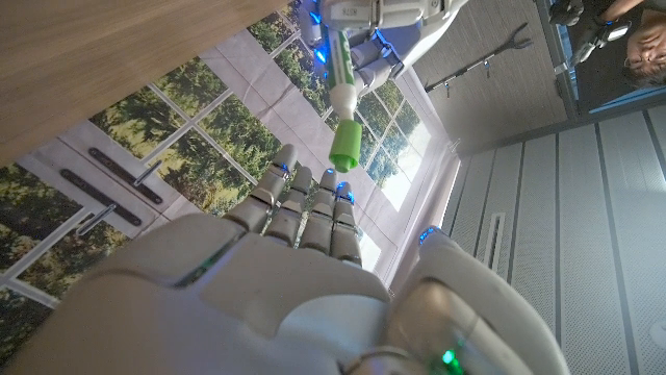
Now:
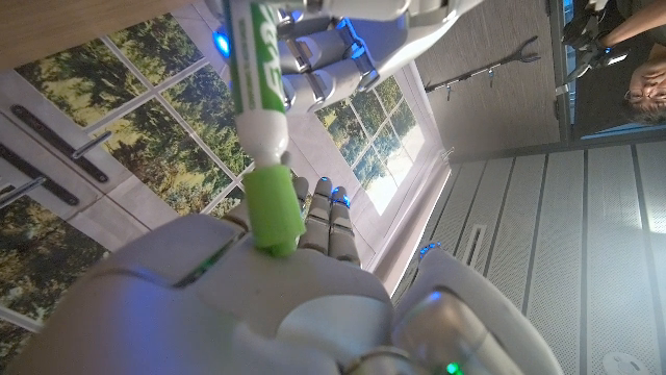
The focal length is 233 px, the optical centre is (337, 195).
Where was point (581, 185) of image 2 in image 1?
[596, 159]
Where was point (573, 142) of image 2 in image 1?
[582, 117]
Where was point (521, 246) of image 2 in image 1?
[544, 228]
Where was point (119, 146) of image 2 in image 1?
[168, 172]
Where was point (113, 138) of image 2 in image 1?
[163, 165]
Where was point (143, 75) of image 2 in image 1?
[182, 110]
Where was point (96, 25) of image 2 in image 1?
[145, 75]
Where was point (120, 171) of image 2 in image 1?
[170, 193]
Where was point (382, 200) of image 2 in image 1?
[398, 197]
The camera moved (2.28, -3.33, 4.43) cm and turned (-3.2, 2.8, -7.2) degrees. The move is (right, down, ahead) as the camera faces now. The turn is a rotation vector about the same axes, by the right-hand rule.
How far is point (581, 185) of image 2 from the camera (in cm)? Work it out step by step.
In image 1: (596, 159)
Lens distortion: small
Without the rotation = (596, 159) rotated by (3.2, -2.8, 7.2) degrees = (576, 179)
Parallax in y = 179 - 185 = -6 px, too small to triangulate
Estimated depth ≈ 134.1 cm
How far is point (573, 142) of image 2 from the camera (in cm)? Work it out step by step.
In image 1: (582, 117)
Lens distortion: small
Without the rotation = (582, 117) rotated by (3.2, -2.8, 7.2) degrees = (571, 136)
Parallax in y = 136 - 142 = -6 px, too small to triangulate
Estimated depth ≈ 151.0 cm
